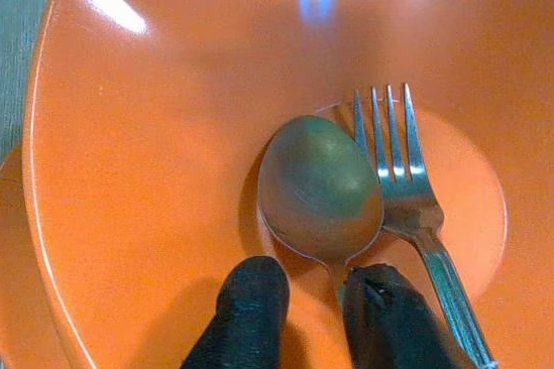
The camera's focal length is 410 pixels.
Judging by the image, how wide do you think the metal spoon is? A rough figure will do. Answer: 5 cm
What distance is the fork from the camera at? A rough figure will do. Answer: 14 cm
